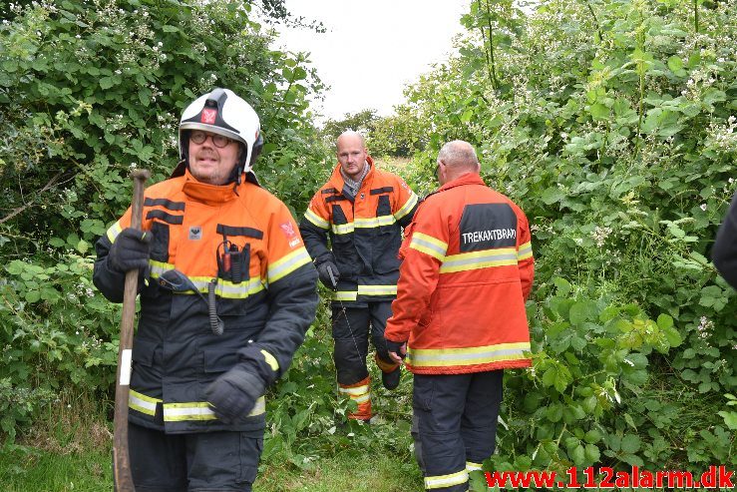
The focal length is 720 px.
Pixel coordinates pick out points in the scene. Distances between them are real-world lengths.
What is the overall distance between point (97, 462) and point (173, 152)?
2559 millimetres

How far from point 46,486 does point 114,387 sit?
93 centimetres

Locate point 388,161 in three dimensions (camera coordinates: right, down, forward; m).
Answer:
(0.32, -1.36, 11.57)

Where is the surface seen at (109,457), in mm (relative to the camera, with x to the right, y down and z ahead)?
(-1664, 1357, 4617)

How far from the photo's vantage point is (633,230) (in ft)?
16.6

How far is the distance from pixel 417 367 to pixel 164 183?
198 cm

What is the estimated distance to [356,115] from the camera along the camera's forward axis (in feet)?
82.1

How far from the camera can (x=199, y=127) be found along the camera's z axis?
9.44ft

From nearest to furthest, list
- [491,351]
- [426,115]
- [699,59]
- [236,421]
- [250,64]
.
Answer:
[236,421], [491,351], [699,59], [250,64], [426,115]

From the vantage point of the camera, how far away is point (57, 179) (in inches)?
218

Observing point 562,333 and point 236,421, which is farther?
point 562,333

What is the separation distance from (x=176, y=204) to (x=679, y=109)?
3814 millimetres

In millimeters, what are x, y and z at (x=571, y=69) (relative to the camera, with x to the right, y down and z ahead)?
(1968, -1707, 6961)

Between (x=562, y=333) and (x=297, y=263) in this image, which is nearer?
(x=297, y=263)

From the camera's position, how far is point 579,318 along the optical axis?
429 centimetres

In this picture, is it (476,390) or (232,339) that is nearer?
(232,339)

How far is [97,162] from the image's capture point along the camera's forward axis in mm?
5395

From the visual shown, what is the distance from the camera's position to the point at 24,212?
526cm

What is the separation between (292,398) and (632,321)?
266 centimetres

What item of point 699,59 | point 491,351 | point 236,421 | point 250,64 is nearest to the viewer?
point 236,421

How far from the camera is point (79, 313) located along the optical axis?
4633 millimetres

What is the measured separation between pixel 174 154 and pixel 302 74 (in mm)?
1500

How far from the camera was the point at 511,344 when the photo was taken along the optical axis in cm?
426
